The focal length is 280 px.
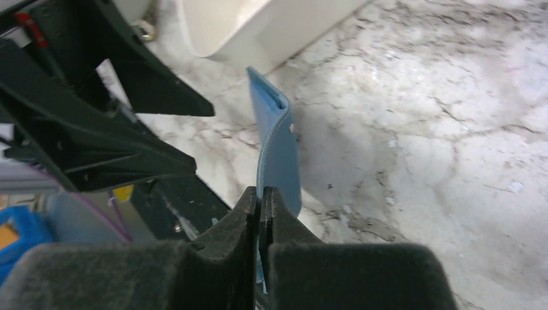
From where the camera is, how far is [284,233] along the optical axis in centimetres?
8.3

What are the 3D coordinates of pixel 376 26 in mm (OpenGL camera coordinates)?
(87, 109, -236)

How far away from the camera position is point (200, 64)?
375mm

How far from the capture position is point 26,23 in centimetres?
15.9

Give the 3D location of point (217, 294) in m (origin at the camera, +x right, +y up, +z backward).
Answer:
(-0.010, -0.026, -0.052)

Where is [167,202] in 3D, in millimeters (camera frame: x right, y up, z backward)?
(-153, -68, -405)

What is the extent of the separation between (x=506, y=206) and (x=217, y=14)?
31.8 cm

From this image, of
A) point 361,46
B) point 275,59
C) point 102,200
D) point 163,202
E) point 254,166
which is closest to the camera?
point 361,46

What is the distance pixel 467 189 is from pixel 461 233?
31 mm

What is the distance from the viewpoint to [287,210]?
0.346ft

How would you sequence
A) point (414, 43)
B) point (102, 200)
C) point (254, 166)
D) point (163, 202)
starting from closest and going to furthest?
point (414, 43), point (254, 166), point (163, 202), point (102, 200)

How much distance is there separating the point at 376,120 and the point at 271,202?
0.155 m

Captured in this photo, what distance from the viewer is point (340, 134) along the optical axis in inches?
9.95

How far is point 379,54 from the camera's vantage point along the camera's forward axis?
23.5 centimetres

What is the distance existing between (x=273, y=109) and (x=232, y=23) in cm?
21.0

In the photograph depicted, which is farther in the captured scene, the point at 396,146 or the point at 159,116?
the point at 159,116

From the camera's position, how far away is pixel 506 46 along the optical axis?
184mm

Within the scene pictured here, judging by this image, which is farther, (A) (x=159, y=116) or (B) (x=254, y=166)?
(A) (x=159, y=116)

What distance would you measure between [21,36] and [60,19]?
27 millimetres

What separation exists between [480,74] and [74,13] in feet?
0.914

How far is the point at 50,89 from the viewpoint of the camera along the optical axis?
150mm

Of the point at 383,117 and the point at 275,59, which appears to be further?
the point at 275,59

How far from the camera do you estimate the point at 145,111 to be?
0.242 meters
